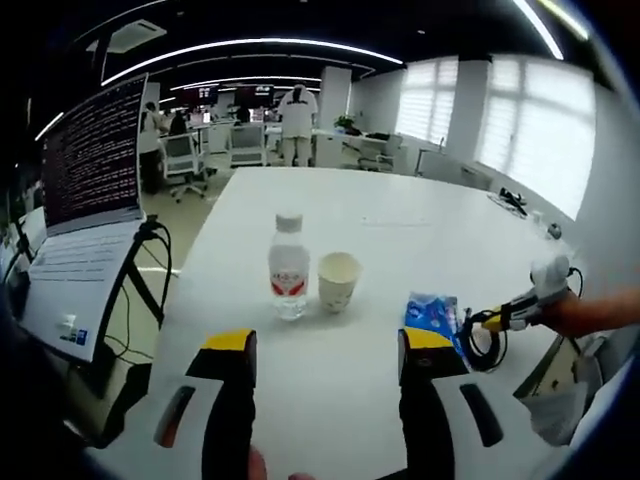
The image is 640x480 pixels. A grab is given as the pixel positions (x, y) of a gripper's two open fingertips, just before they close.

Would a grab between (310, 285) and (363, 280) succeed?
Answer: No

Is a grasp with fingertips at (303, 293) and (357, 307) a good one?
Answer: No

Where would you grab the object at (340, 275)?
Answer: [[314, 268], [364, 287]]

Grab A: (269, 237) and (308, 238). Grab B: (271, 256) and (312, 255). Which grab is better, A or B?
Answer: A

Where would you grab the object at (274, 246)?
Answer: [[265, 242], [313, 235]]

